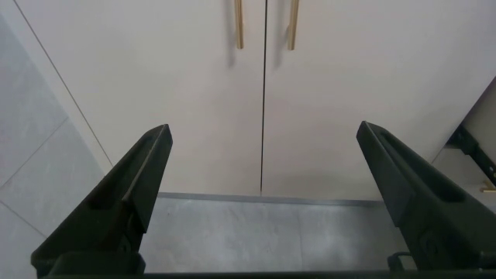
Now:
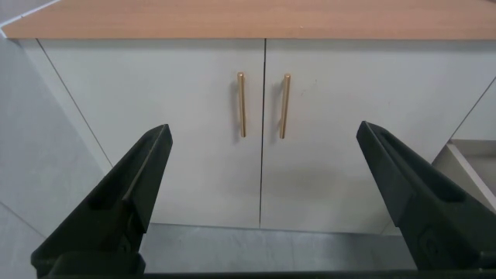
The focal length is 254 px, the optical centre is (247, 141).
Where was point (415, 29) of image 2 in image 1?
out of view
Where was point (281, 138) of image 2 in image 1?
[290, 50]
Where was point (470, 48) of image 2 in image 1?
out of view
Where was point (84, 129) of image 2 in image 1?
[40, 51]
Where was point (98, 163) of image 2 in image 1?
[64, 104]
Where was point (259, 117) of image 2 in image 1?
[260, 22]
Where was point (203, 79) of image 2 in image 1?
out of view
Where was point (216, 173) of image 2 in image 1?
[208, 114]
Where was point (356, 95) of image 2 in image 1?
out of view
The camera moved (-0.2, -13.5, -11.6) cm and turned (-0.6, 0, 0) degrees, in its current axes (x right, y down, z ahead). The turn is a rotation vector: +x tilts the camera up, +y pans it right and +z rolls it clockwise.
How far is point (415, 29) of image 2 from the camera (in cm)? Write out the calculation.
Same point in image 1: out of view, so can't triangulate
Depth by eye ≈ 34.9 cm
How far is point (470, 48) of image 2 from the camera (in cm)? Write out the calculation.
Same point in image 1: out of view, so can't triangulate
Depth by eye ≈ 37.3 cm
